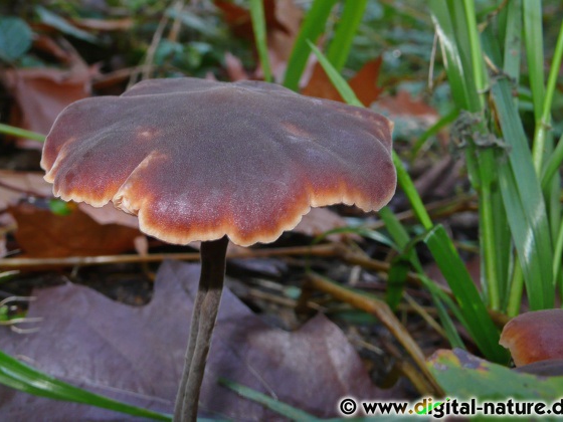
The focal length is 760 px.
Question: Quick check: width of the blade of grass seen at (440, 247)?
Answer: 3 millimetres, roughly.

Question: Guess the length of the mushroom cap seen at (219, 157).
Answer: My estimate is 46 millimetres.

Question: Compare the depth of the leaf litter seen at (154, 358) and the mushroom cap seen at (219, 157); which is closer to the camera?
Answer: The mushroom cap is nearer the lens.

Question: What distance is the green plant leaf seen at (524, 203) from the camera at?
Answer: Maybe 127 millimetres.

